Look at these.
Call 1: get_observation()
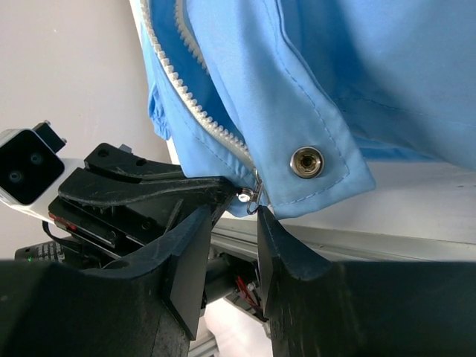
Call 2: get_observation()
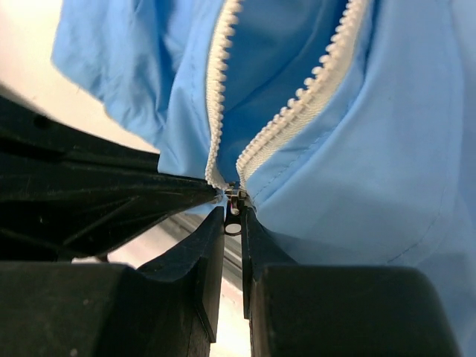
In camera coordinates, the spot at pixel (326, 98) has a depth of 11 cm.
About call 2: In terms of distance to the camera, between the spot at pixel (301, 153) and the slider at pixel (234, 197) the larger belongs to the slider at pixel (234, 197).
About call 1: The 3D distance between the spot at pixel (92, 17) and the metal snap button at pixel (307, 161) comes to 80 cm.
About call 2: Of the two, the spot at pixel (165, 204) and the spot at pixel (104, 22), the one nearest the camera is the spot at pixel (165, 204).
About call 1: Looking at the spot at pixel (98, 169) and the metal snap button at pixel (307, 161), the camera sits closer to the metal snap button at pixel (307, 161).
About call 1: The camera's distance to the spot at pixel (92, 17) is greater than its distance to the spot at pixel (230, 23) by 59 cm.
